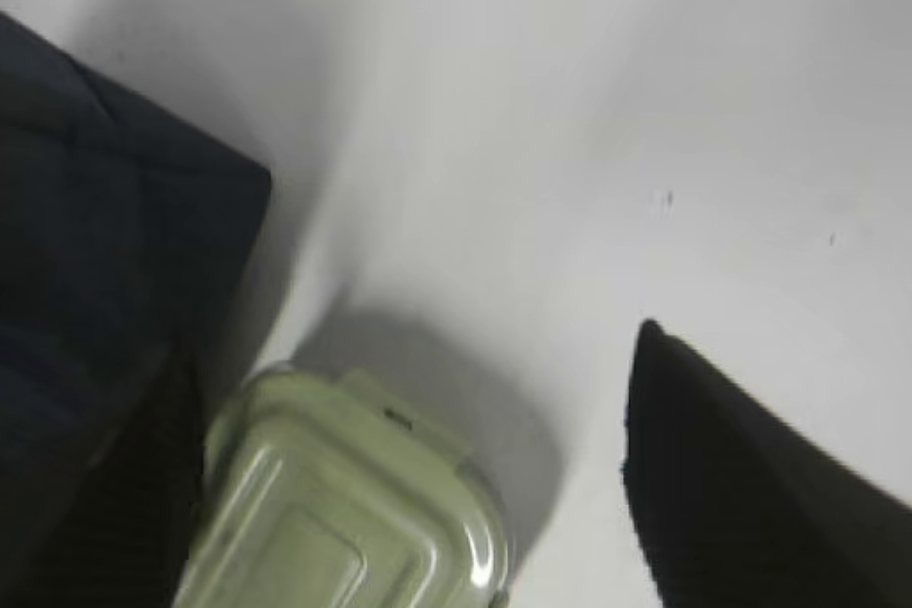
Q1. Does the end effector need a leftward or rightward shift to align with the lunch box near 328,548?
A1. Left, no doubt.

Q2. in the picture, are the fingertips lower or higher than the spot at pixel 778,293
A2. In the picture, the fingertips appear lower than the spot at pixel 778,293.

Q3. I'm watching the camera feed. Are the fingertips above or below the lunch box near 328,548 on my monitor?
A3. In the photo, the fingertips are above the lunch box near 328,548.

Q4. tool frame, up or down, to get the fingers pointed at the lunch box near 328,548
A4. Shift down.

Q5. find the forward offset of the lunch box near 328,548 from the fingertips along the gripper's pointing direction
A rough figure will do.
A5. 4 in from the fingertips.

